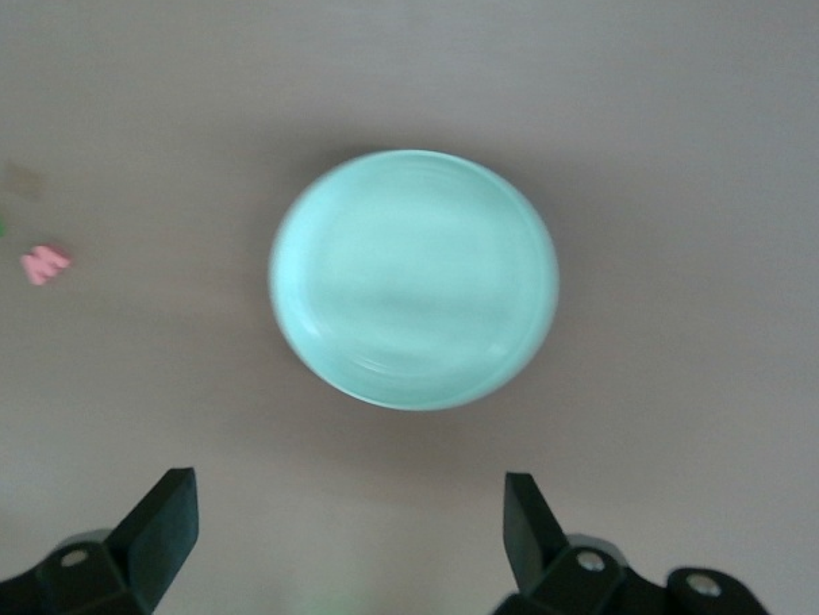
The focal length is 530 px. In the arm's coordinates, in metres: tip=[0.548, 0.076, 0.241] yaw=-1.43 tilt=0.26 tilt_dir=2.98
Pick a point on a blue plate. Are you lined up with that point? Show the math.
Blue plate: pixel (415, 266)
Going straight down, the gripper lands at: (396, 259)
Error right in the image ~ 0.014 m
Error up in the image ~ -0.006 m
Image right, in the arm's axes = (cos(yaw), sin(yaw)) = (cos(-1.43), sin(-1.43)) = (0.140, -0.990)
Image up, in the arm's axes = (-sin(yaw), cos(yaw)) = (0.990, 0.140)
Move = error right * image right + error up * image up = 0.014 * (0.140, -0.990) + (-0.006) * (0.990, 0.140) = (-0.004, -0.015) m
Target = tip + move = (0.548, 0.076) + (-0.004, -0.015) = (0.544, 0.061) m
Length of the move = sqrt((-0.004)**2 + (-0.015)**2) = 0.016 m
Lined up (within 0.02 m)? 0.016 < 0.02, so yes
